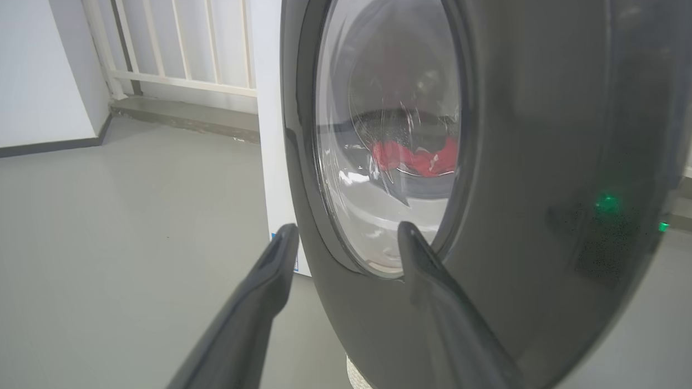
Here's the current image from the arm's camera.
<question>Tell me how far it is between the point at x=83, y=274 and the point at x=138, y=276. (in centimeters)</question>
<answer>Approximately 14.0 cm.</answer>
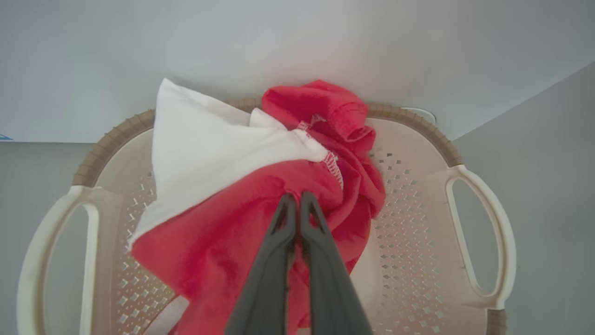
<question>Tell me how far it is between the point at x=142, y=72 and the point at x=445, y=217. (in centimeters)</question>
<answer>Approximately 24.4 cm.</answer>
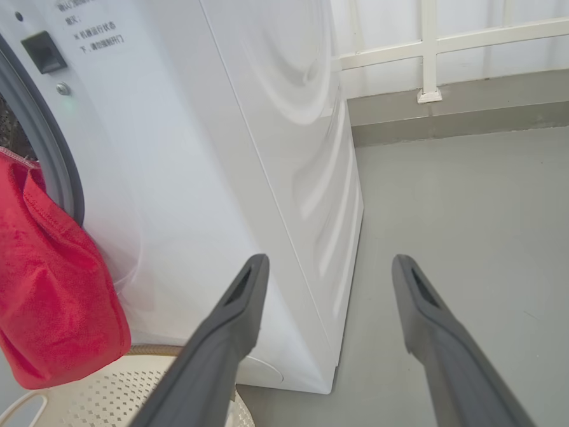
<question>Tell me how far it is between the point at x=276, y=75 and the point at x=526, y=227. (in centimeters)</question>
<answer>Approximately 54.9 cm.</answer>
